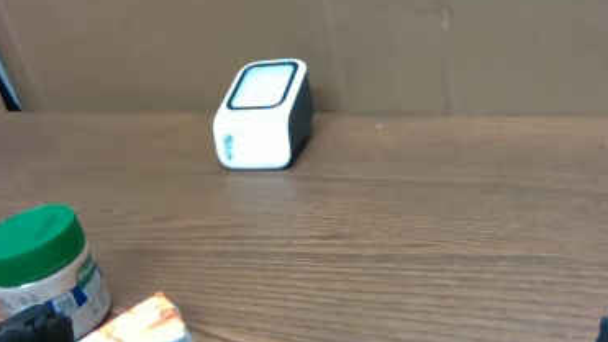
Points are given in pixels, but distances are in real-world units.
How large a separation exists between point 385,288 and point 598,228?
0.568ft

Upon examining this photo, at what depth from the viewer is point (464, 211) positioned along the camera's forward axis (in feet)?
1.48

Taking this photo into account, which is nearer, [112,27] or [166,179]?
[166,179]

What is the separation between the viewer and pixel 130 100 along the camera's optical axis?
36.11 inches

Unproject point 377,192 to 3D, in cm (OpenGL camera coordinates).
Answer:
(7.2, -2.0, -50.7)

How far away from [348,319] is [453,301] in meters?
0.07

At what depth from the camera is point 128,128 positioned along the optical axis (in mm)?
812

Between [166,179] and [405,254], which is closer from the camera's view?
[405,254]

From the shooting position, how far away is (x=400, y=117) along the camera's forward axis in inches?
25.95

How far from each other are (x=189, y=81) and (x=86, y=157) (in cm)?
18.9

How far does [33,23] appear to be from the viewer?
3.114ft

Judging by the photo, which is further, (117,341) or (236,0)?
(236,0)

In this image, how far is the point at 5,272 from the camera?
1.178 ft

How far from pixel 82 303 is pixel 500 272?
0.29 meters

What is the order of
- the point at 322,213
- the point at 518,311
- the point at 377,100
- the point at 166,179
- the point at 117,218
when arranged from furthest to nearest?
the point at 377,100
the point at 166,179
the point at 117,218
the point at 322,213
the point at 518,311

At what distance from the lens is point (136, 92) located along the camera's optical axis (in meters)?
0.90

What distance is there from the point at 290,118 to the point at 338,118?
0.13m

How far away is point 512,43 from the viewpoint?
56.4cm

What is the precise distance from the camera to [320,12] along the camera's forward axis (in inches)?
25.70

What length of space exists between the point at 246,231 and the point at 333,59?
0.29 meters

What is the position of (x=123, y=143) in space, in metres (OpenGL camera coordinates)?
(-0.248, 0.040, -0.758)

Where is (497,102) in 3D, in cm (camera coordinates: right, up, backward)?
(22.8, 8.1, -60.6)

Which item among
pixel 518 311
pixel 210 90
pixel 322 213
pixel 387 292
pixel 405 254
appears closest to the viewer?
pixel 518 311
